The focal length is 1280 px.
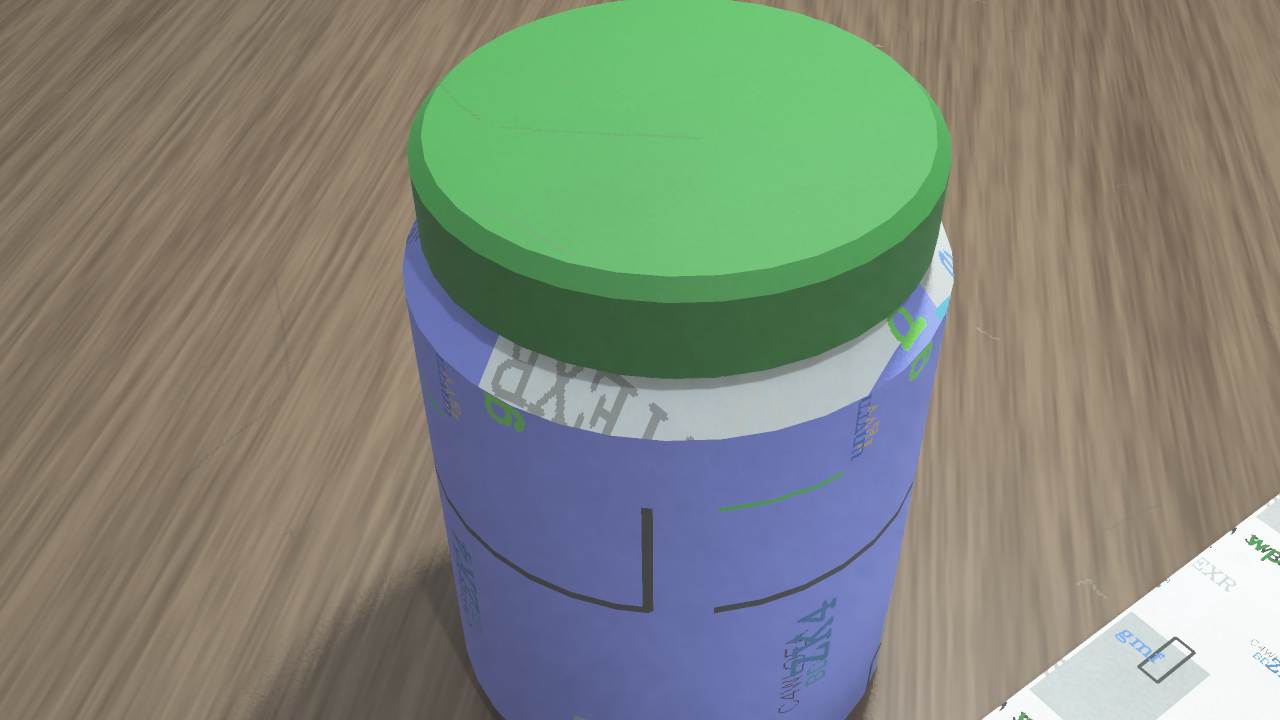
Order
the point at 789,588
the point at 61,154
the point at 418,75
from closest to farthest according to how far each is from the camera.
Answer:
the point at 789,588 < the point at 61,154 < the point at 418,75

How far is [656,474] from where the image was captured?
0.15 m

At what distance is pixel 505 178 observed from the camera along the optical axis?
15.0 centimetres

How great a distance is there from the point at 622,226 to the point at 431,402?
4.2 cm

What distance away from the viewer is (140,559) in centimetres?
24.1

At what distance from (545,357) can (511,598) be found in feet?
0.15

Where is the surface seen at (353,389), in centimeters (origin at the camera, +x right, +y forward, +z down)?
(-6.1, 27.5, 0.6)

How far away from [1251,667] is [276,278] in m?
0.22

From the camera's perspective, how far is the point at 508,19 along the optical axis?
396 millimetres

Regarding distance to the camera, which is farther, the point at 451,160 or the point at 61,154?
the point at 61,154

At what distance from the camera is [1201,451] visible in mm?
259

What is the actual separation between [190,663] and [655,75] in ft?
0.44

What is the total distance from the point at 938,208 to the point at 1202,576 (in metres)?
0.11

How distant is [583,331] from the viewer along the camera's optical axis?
0.14 metres

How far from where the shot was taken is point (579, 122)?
15.9 centimetres

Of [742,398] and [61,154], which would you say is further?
[61,154]

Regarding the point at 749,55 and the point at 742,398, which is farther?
the point at 749,55

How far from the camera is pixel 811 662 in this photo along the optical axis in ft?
0.61

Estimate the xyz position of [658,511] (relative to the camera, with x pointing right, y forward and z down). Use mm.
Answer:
(2, 155, 18)

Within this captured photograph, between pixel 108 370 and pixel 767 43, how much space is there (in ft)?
0.58

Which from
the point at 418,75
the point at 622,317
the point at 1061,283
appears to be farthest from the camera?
the point at 418,75

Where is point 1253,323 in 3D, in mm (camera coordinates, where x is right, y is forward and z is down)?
(137, 288, -8)

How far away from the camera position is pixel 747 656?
0.581ft
